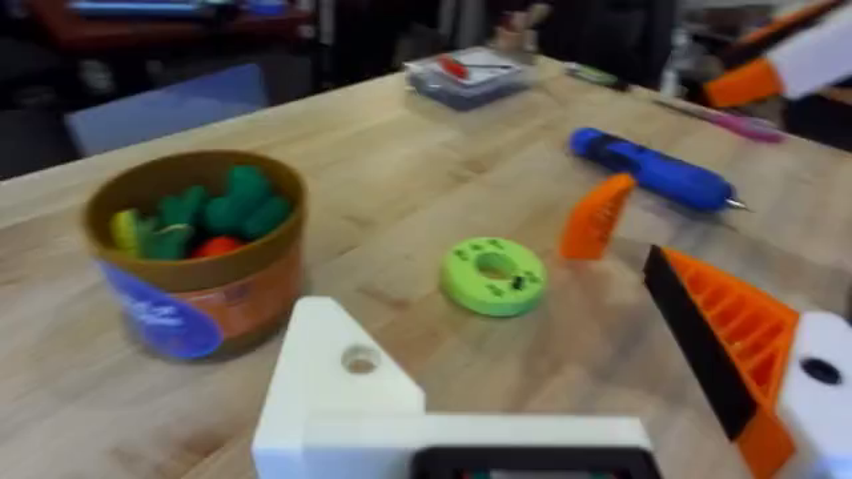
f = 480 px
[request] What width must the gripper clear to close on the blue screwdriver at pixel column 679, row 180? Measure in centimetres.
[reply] Roughly 4.5 cm.
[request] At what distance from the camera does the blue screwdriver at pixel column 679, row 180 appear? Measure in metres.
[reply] Roughly 0.552 m.
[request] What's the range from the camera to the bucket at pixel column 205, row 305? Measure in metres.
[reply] Roughly 0.297 m.
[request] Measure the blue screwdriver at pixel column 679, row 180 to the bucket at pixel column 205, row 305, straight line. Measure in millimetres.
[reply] Roughly 508 mm.
